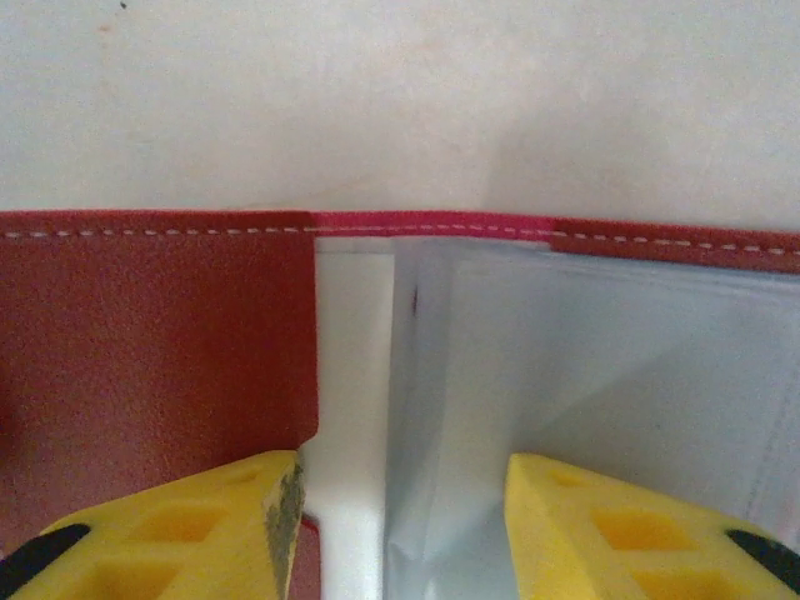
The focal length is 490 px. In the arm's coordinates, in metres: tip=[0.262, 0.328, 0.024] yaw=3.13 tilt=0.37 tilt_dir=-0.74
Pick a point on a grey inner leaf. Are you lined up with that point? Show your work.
Grey inner leaf: at (600, 361)
Spot straight below the gripper: (417, 450)
Offset right in the image ~ 0.034 m
Offset up in the image ~ 0.023 m
Image right, in the arm's axes = (cos(yaw), sin(yaw)) = (cos(3.13), sin(3.13)) = (-1.000, 0.012)
Image up, in the arm's axes = (-sin(yaw), cos(yaw)) = (-0.012, -1.000)
Move = offset right * image right + offset up * image up = 0.034 * (-1.000, 0.012) + 0.023 * (-0.012, -1.000) = (-0.034, -0.023) m
Goal = tip + move = (0.262, 0.328) + (-0.034, -0.023) = (0.228, 0.305) m
Length of the move = sqrt((-0.034)**2 + (-0.023)**2) = 0.041 m
Lined up (within 0.02 m)? 0.041 >= 0.02, so no
